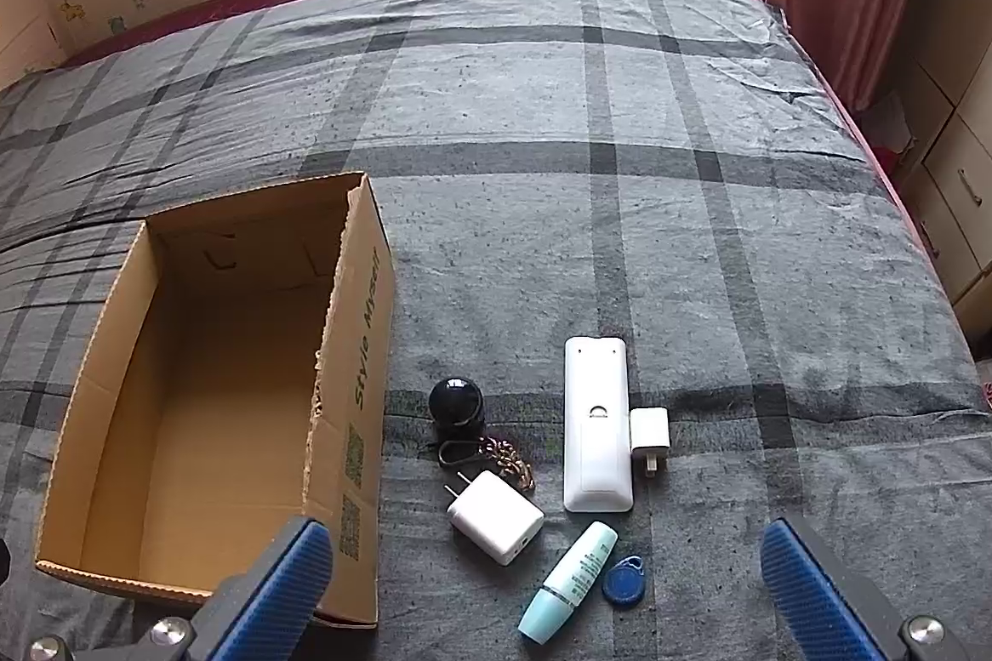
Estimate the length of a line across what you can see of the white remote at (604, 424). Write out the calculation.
Actual span ~ 4.5 cm
Endpoints: (565, 424), (629, 424)
Span in the image = 629 - 565 = 64 px
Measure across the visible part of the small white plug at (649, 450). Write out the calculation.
Actual span ~ 4.8 cm
Endpoints: (649, 407), (649, 475)
Span in the image = 475 - 407 = 68 px
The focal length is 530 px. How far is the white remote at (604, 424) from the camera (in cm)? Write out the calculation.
Depth = focal length * actual span / span in the image = 530 * 4.5 / 64 = 37.3 cm
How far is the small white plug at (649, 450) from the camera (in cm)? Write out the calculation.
Depth = focal length * actual span / span in the image = 530 * 4.8 / 68 = 37.4 cm
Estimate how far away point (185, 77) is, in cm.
64.0
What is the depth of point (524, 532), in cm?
32.0
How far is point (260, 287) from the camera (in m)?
0.428
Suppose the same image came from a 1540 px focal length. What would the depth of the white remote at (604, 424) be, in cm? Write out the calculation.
Depth = focal length * actual span / span in the image = 1540 * 4.5 / 64 = 108.3 cm
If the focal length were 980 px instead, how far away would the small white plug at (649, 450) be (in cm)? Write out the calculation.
Depth = focal length * actual span / span in the image = 980 * 4.8 / 68 = 69.2 cm
